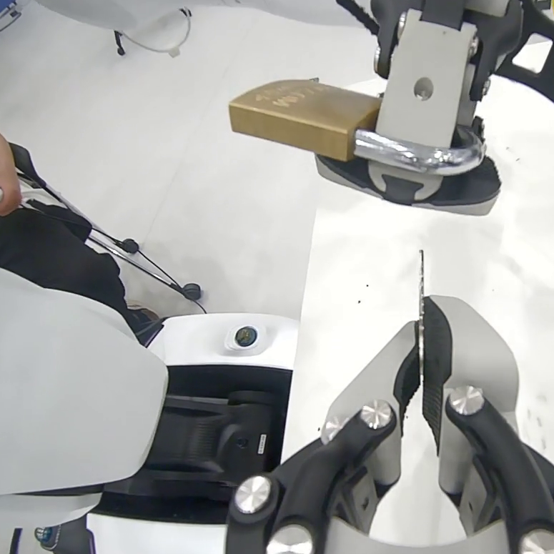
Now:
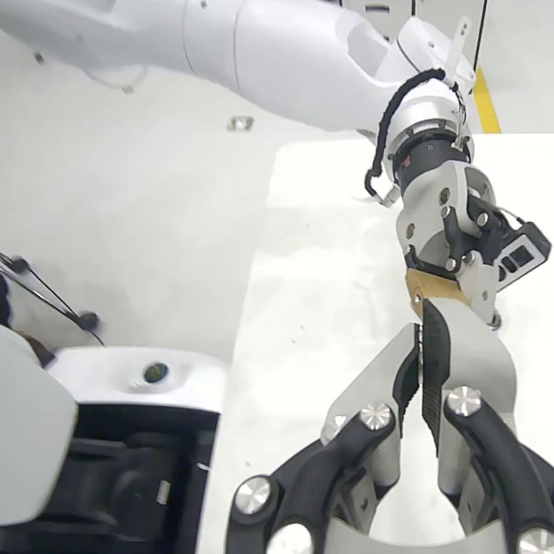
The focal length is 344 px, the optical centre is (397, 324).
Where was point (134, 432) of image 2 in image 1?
[234, 390]
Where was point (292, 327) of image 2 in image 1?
[357, 287]
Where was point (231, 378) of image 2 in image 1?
[299, 343]
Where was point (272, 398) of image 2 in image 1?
[339, 364]
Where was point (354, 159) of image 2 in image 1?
hidden
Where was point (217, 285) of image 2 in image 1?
[298, 250]
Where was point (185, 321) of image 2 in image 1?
[272, 286]
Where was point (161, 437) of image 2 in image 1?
[256, 395]
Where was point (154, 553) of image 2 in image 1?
hidden
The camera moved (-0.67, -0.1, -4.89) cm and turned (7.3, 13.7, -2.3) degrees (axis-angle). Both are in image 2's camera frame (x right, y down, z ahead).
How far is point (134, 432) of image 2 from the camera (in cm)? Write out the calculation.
In image 1: (234, 390)
Lens distortion: too large to triangulate
Estimated depth ≈ 70.7 cm
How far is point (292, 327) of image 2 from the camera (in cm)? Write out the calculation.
In image 1: (357, 287)
Lens distortion: small
Without the rotation = (357, 287) rotated by (-7.3, -13.7, 2.3) degrees = (271, 327)
Parallax in x = 271 - 292 = -21 px
Pixels from centre = 271 - 397 = -126 px
Depth = (focal length · move right - pixels from centre · move ahead) / parallax = (344 · (-0.67) - (-126) · (-4.89)) / (-21) = (-230.48 - 616.14) / (-21) = -846.62 / (-21) = 40.3 cm
